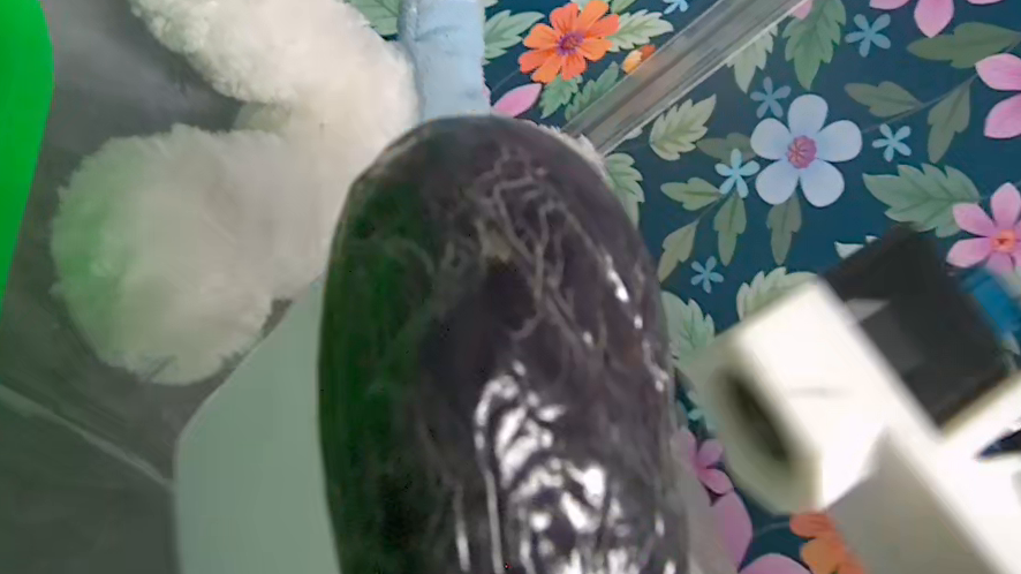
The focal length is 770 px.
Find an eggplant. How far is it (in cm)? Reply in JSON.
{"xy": [503, 440], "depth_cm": 6.9}
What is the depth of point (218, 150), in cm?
24.9
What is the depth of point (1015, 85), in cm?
55.0
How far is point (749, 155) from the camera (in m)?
0.66
